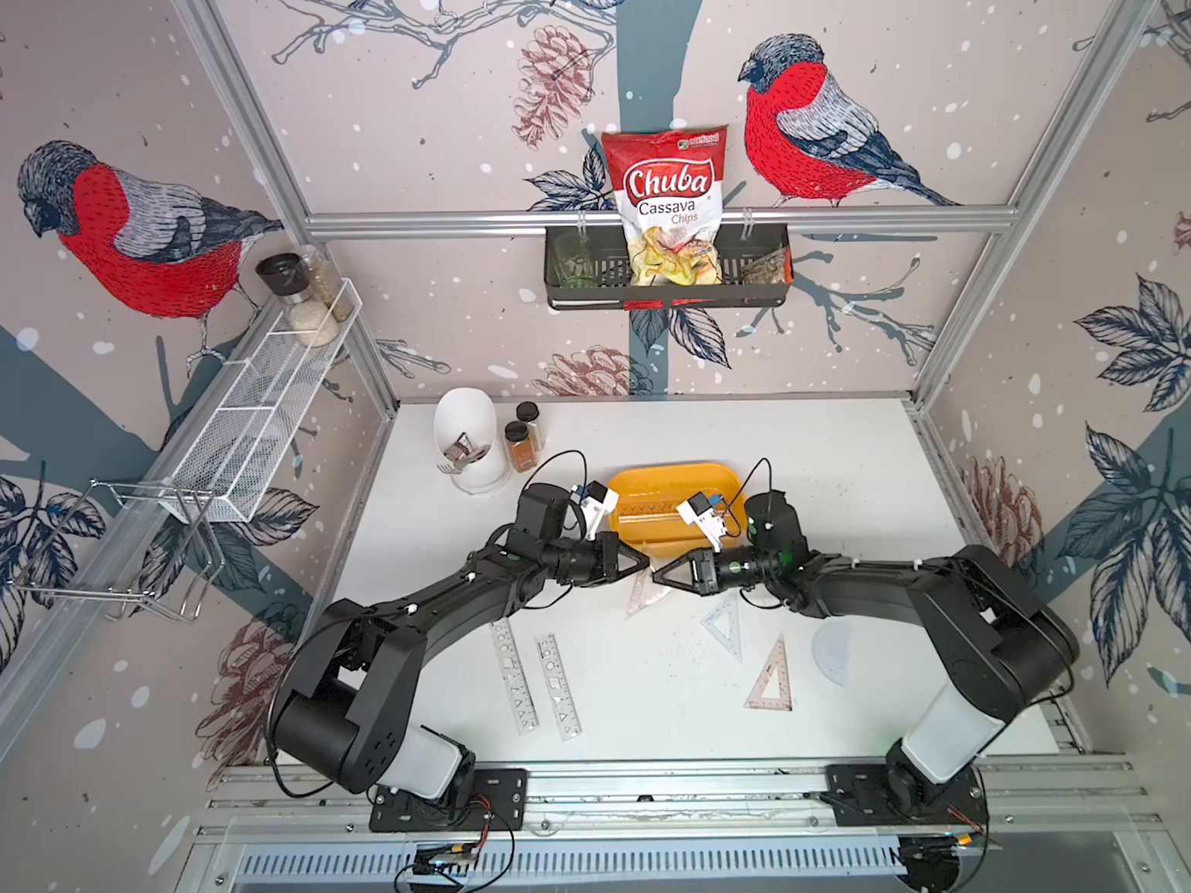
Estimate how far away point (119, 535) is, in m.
0.596
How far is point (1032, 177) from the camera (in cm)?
88.8
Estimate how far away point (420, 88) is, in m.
0.818
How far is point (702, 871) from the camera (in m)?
0.700
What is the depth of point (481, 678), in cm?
85.4
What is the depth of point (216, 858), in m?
0.715
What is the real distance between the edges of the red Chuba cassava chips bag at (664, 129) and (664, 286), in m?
0.220
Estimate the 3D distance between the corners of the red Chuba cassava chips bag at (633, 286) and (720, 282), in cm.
14.0
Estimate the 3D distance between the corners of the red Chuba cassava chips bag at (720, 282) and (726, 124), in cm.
22.1
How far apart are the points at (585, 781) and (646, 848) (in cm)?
11.2
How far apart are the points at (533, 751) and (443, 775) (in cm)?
21.0
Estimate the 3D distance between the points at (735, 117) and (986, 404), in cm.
70.4
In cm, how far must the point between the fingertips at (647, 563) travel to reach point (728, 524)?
13.4
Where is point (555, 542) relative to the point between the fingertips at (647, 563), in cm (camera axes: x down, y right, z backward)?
-4.6, -12.8, 8.3
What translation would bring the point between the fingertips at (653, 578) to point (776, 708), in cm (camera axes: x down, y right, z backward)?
18.9, 18.0, 1.2
